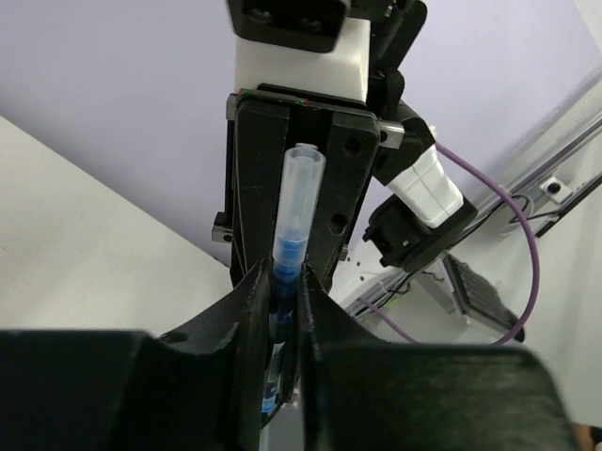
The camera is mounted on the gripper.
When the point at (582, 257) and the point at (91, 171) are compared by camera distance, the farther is the point at (582, 257).
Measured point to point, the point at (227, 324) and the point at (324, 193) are 9 cm apart.
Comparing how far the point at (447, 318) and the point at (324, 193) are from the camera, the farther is the point at (447, 318).
